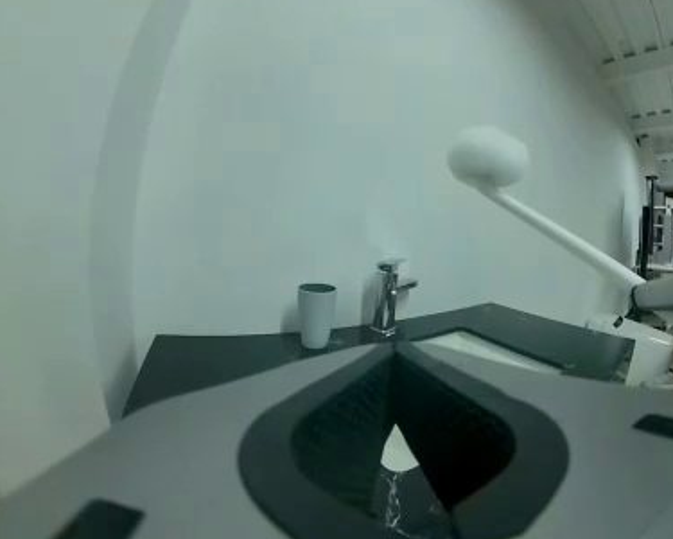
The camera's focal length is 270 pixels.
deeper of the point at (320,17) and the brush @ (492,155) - the point at (320,17)
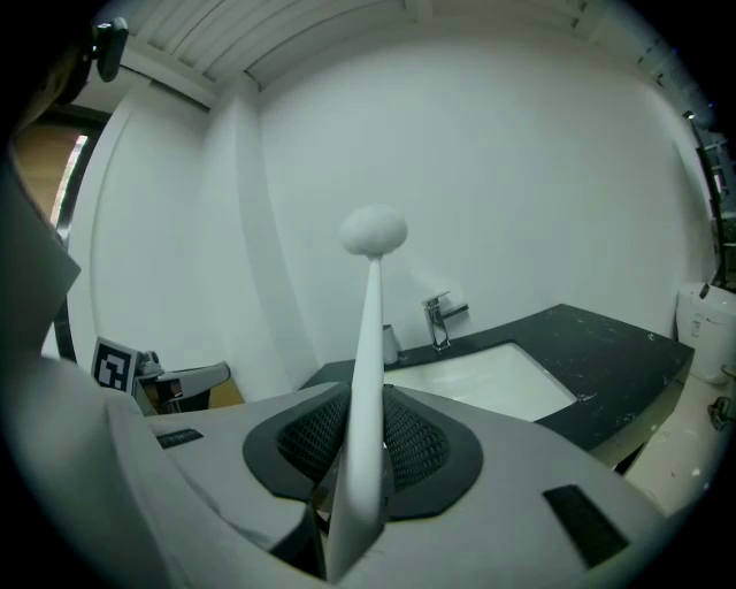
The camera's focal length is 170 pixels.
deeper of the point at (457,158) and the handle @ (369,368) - the point at (457,158)
